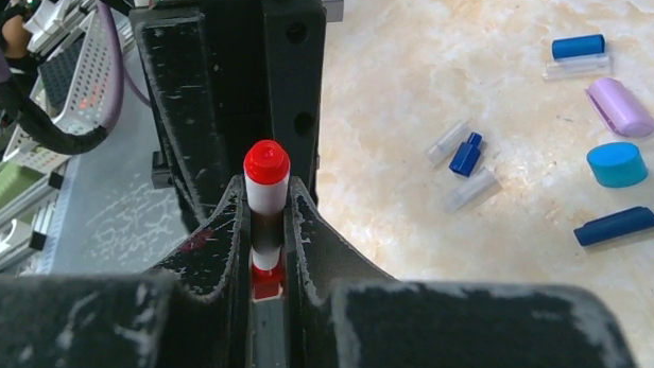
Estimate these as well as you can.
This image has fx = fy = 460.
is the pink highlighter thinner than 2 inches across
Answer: yes
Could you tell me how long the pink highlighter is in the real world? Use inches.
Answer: 1.7 inches
